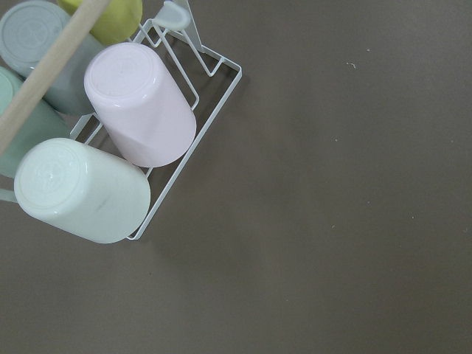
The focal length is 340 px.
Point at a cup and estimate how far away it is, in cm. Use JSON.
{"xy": [72, 186], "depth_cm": 22.4}
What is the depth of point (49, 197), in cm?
22.3
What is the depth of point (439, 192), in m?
0.367
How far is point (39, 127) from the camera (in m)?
0.276
